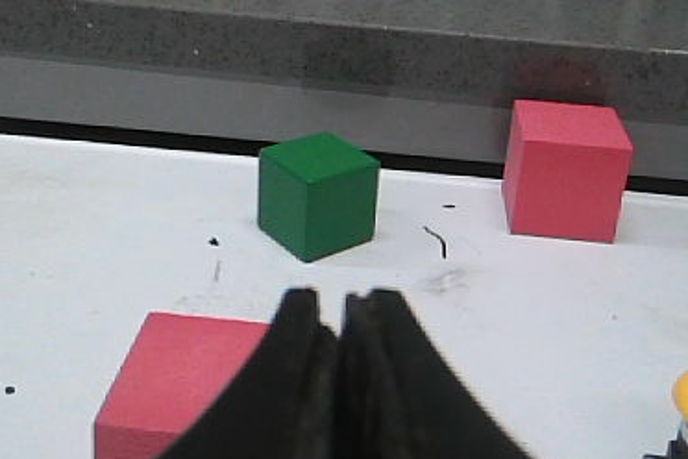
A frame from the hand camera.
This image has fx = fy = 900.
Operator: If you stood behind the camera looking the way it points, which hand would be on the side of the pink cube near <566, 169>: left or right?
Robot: right
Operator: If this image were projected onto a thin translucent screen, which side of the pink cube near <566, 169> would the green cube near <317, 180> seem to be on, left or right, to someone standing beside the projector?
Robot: left
